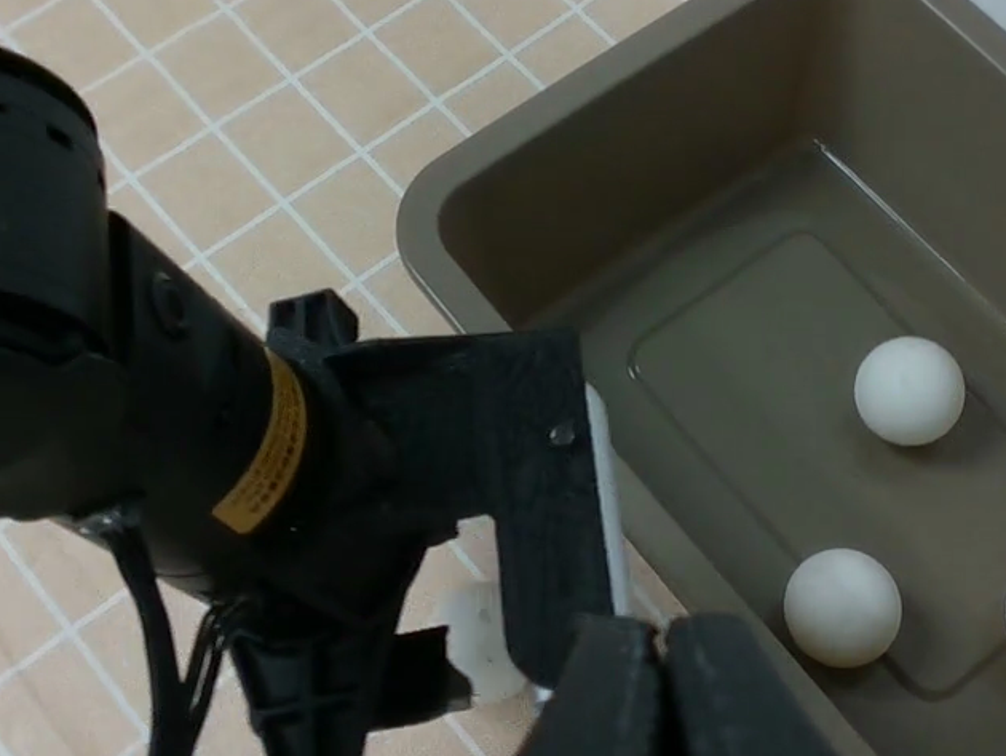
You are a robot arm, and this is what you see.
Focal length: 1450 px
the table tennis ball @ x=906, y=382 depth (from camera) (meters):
0.530
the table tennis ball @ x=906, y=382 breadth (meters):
0.040
